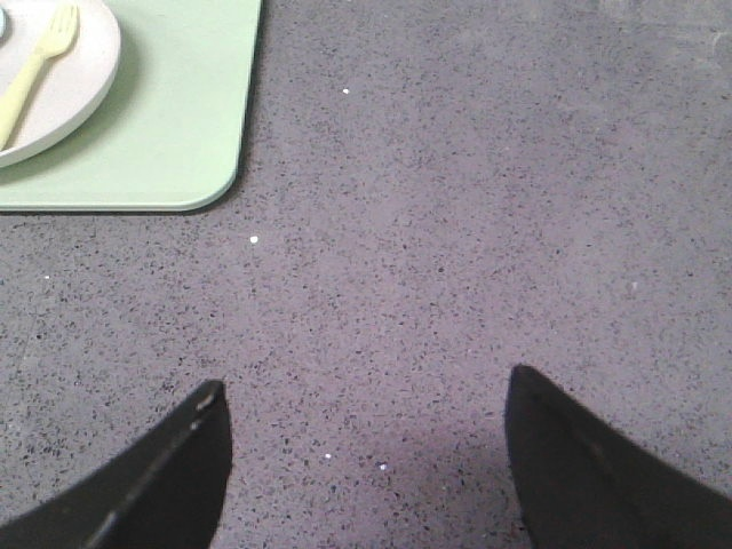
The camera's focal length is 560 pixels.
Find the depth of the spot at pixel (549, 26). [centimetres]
45.8 cm
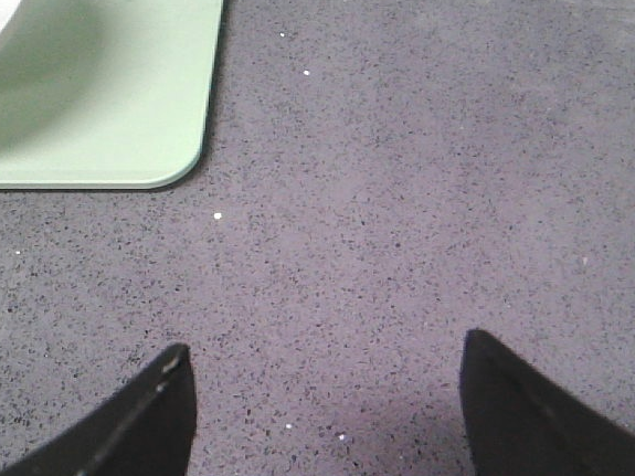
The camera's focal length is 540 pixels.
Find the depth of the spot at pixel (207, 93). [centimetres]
39.4 cm
